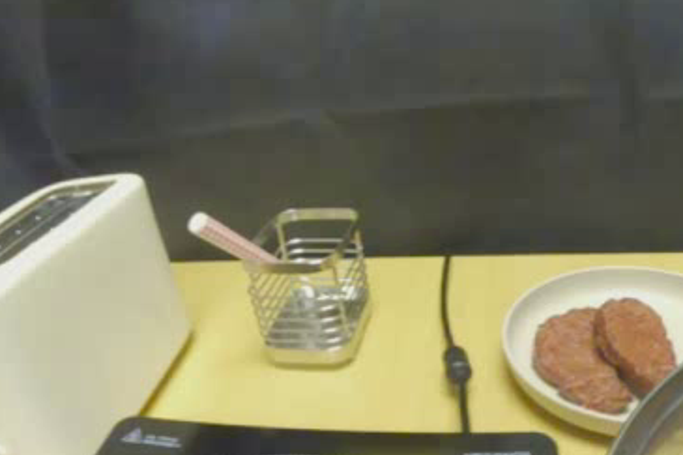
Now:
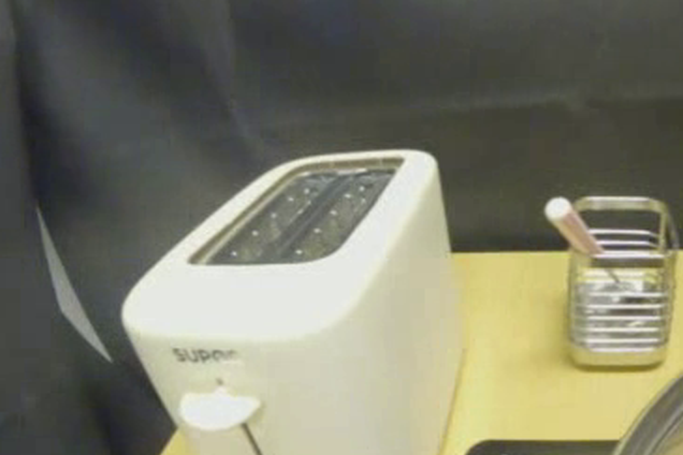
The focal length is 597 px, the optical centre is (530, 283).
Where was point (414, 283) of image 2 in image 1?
[92, 284]
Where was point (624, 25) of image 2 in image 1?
[357, 41]
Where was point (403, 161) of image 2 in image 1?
[114, 184]
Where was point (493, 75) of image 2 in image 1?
[243, 97]
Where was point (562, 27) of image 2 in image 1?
[301, 48]
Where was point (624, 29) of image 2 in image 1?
[357, 45]
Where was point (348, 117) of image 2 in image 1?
[132, 139]
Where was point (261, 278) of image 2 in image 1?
out of view
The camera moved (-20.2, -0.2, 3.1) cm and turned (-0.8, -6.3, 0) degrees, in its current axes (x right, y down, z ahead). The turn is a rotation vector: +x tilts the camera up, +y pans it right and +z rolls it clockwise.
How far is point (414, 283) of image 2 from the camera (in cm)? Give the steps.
Match in image 1: (92, 284)
Lens distortion: too large to triangulate
Depth by eye ≈ 33.4 cm
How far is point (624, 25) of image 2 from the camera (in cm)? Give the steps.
Match in image 1: (357, 41)
Lens distortion: too large to triangulate
Depth by eye ≈ 51.6 cm
